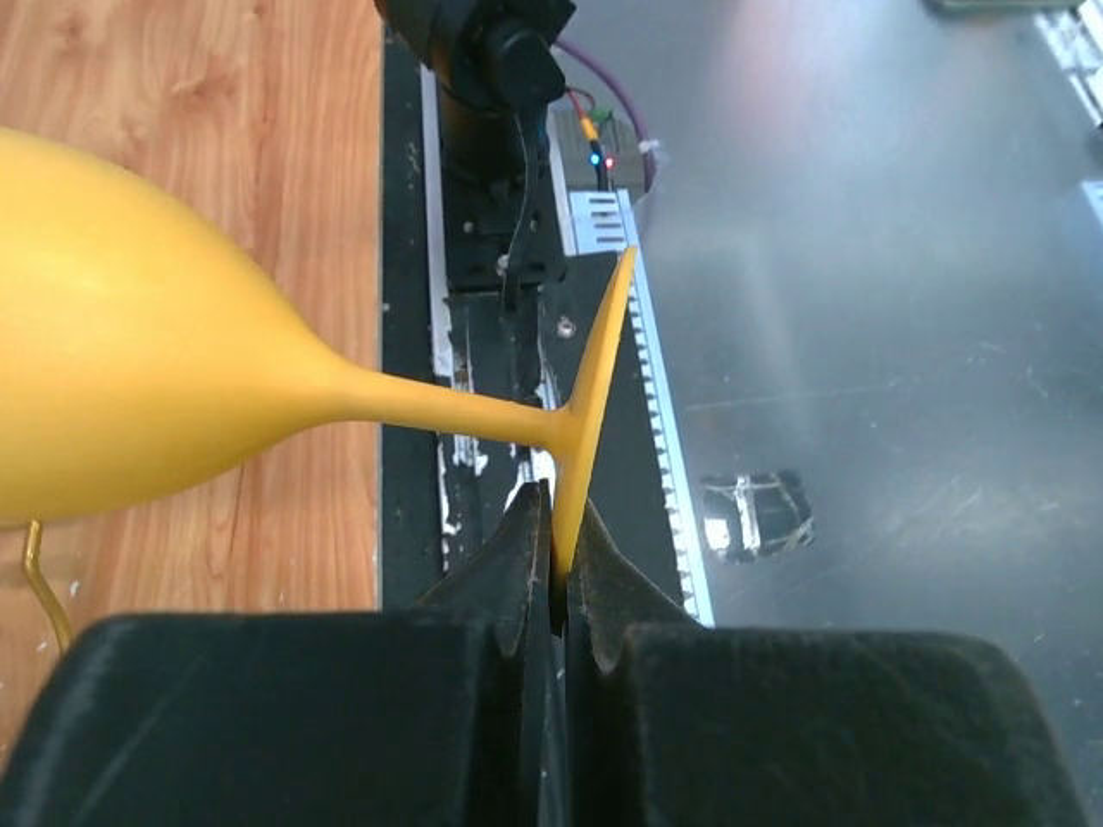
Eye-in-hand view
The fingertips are 189 mm off the work surface.
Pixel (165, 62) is 0 mm above the work surface.
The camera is 332 mm above the work surface.
